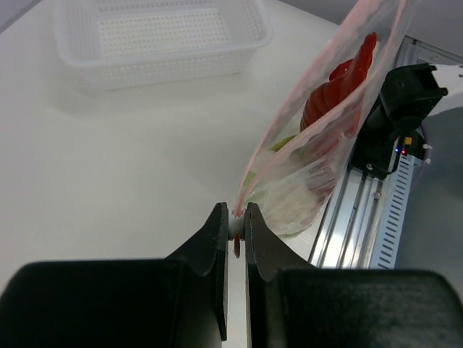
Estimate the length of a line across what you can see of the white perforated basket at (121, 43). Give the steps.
True size ≈ 32.5 cm
Edge pixels: (57, 44), (265, 44)
Apparent size = 265 - 57 = 208 px
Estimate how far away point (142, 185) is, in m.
0.46
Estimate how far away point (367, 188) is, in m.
0.50
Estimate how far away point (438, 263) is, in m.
0.46
